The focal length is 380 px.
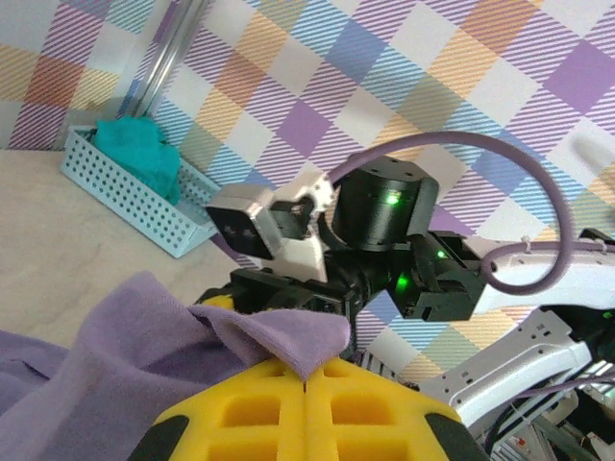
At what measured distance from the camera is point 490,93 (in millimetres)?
673

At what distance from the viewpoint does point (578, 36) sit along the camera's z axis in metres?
0.623

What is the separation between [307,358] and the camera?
0.079 meters

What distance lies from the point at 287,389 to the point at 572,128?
0.776 metres

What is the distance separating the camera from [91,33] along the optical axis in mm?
642

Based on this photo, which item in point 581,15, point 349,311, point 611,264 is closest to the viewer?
point 349,311

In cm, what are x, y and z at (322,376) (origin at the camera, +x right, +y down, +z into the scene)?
(0.4, 3.0, 7.7)

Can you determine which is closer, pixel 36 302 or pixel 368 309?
pixel 36 302

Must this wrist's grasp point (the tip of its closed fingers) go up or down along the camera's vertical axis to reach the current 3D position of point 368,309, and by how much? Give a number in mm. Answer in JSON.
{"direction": "down", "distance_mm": 131}

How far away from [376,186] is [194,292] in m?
0.450

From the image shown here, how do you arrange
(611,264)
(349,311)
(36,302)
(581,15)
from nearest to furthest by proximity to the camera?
(349,311) → (611,264) → (36,302) → (581,15)

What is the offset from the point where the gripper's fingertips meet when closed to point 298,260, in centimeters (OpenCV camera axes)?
(-0.3, -1.6, 15.8)

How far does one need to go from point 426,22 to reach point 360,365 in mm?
666

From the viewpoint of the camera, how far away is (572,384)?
1.379ft

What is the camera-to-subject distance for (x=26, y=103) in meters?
0.628

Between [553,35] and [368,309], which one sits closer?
[553,35]

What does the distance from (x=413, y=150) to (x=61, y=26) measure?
0.633m

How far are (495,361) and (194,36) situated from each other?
81.9 centimetres

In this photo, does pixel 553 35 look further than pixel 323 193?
Yes

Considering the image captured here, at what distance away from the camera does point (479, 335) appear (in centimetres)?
75.3

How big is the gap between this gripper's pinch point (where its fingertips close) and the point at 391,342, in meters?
0.765

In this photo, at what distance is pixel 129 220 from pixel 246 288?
49.0cm

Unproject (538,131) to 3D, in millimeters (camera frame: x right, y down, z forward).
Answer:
(420, -179, 664)

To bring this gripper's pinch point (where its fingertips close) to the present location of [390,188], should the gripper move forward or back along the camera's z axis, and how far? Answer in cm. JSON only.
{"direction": "forward", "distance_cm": 17.1}

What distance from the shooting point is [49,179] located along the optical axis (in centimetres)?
63.3

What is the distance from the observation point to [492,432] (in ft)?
2.293

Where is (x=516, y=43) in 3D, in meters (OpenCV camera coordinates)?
(0.372, -0.327, 0.648)
